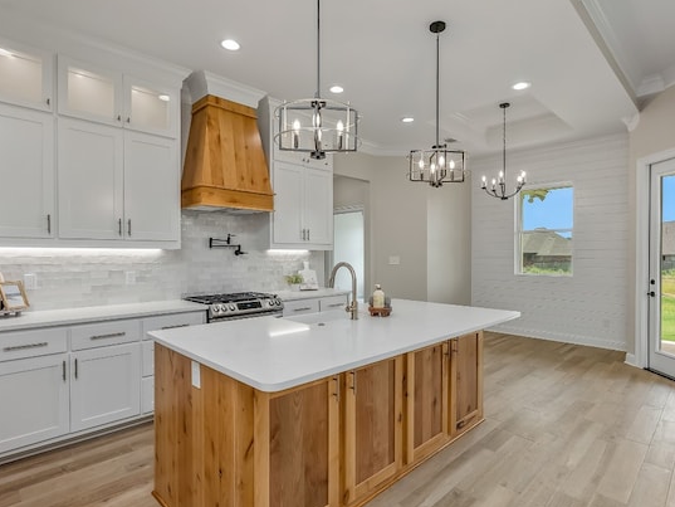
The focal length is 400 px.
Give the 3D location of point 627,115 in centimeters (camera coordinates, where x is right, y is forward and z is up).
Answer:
(334, 446, 159)

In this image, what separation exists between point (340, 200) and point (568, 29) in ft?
14.1

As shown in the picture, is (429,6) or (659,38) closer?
(429,6)

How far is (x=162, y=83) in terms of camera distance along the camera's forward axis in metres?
3.50

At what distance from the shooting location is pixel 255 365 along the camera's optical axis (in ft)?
5.20

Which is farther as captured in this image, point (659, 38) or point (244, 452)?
point (659, 38)

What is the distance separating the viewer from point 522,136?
5.71m

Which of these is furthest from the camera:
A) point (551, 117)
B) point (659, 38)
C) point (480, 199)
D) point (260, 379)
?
point (480, 199)

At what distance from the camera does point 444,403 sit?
8.66ft

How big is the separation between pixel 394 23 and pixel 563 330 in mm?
4912

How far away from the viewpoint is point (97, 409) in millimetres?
2865

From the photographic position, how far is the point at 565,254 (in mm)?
5713

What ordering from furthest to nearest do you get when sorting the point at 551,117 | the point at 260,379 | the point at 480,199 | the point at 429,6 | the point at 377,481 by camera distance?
the point at 480,199 → the point at 551,117 → the point at 429,6 → the point at 377,481 → the point at 260,379

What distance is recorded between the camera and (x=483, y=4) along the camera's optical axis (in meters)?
2.53

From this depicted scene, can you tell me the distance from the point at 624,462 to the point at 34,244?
13.9 feet

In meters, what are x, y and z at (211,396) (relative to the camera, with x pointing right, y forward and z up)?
(-0.55, 1.76, -0.63)

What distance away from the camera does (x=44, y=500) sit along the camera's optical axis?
7.27 ft

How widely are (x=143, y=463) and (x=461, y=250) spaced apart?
541 centimetres

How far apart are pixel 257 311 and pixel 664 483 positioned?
125 inches

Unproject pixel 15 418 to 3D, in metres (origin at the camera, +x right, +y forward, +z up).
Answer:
(-2.01, 2.56, -1.03)

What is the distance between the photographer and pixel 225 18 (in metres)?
2.76

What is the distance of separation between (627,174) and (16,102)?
6337 millimetres

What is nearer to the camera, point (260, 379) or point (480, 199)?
point (260, 379)
